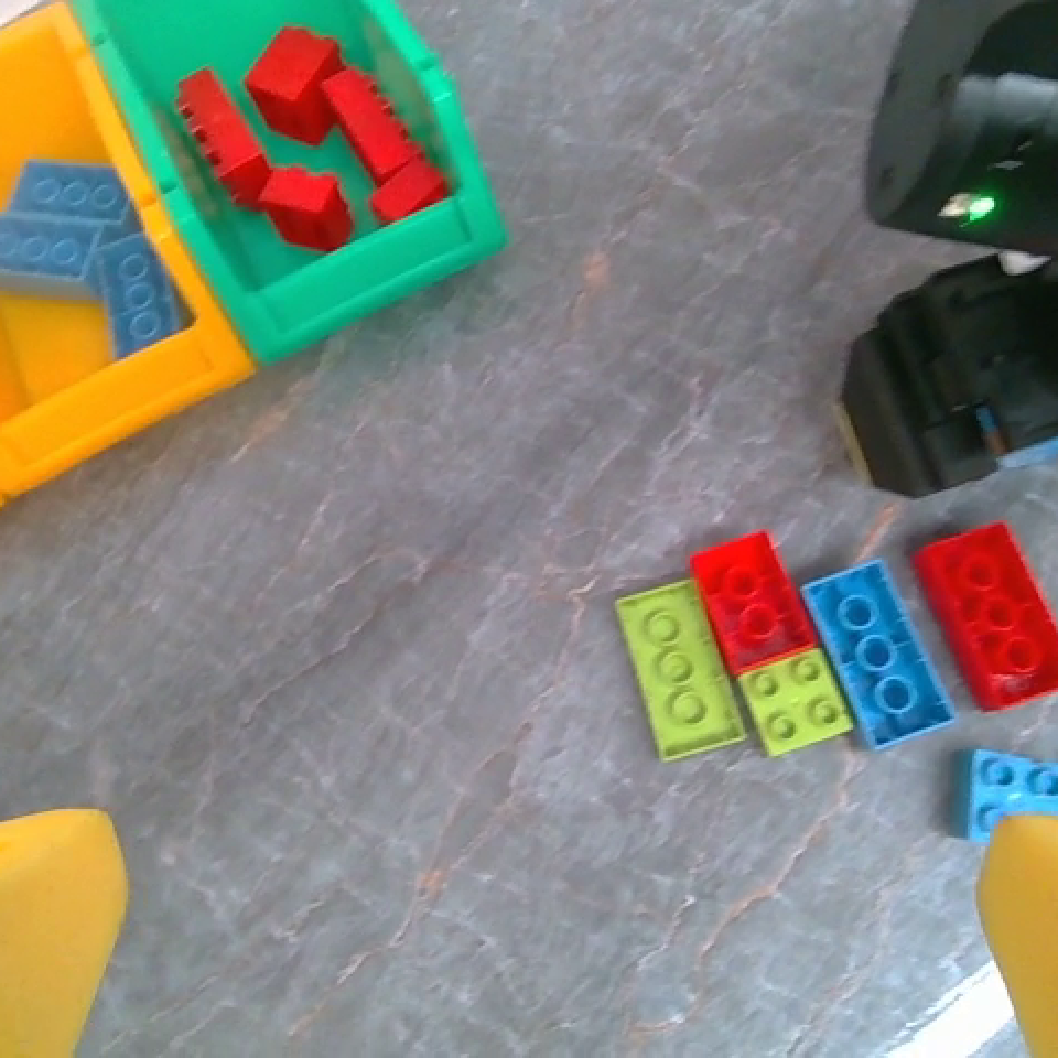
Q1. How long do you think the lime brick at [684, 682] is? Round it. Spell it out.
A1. six centimetres

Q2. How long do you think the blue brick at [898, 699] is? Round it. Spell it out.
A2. six centimetres

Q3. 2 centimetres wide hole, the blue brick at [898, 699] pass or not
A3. no

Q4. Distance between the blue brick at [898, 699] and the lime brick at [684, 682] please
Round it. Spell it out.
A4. eight centimetres

